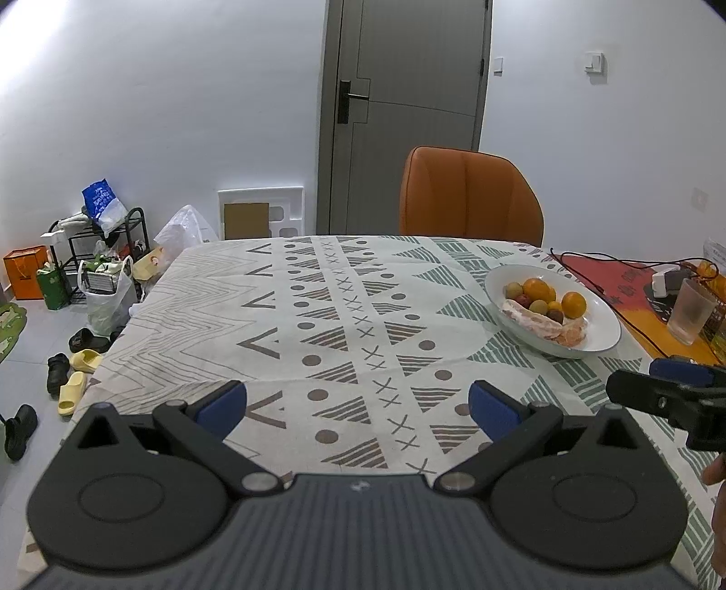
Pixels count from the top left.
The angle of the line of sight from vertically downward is 59 degrees.
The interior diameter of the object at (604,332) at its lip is 18.7 centimetres.
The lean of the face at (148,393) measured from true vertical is 90 degrees.
